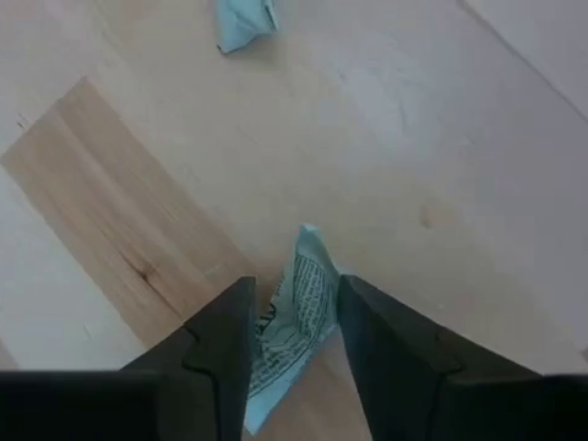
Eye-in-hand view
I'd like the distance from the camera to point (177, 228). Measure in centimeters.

I'd estimate 11.0cm.

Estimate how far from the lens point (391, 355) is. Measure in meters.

It's roughly 0.076m from the lens.

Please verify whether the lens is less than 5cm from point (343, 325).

No.

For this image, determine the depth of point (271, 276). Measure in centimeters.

Roughly 10.9cm.

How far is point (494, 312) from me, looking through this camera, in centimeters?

Estimated at 10.8cm.

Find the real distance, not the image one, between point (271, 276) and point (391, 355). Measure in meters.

Roughly 0.042m.

